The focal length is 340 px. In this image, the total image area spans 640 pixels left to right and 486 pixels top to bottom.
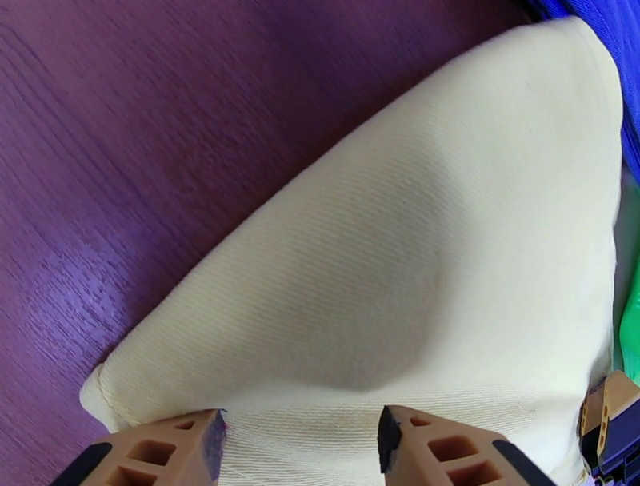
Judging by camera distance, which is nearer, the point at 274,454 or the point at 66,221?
the point at 66,221

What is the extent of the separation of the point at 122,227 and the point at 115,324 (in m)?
0.028

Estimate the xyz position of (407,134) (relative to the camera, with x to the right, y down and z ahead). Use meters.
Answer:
(0.029, -0.033, 0.086)

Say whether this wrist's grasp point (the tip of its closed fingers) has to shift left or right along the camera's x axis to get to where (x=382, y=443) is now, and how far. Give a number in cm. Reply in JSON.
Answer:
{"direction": "right", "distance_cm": 2.0}

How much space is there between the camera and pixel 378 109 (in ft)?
0.309

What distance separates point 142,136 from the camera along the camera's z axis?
74 millimetres

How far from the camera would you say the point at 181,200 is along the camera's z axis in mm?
81

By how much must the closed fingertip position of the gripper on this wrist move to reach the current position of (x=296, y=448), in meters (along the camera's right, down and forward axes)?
(-0.005, 0.014, 0.004)

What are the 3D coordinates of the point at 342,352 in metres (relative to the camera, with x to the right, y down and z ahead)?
(0.010, 0.028, 0.091)

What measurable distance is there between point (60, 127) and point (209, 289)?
61 millimetres

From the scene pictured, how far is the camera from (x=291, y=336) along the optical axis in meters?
0.085

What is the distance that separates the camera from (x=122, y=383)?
76 mm

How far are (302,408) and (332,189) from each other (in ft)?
0.206

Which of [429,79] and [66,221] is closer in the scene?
[66,221]

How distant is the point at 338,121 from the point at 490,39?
0.086 m

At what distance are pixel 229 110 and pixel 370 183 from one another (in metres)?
0.041

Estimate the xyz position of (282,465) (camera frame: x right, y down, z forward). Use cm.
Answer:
(-0.7, 7.1, 9.5)

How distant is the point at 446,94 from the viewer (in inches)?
3.52

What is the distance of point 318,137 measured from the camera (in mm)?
90

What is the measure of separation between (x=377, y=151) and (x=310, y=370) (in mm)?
62

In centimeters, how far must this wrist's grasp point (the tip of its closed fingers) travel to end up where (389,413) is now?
2.2

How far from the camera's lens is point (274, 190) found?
0.292 feet

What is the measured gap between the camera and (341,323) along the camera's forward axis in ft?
0.292

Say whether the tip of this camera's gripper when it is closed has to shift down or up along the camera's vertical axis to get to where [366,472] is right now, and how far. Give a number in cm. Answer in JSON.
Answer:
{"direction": "down", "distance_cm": 3.6}
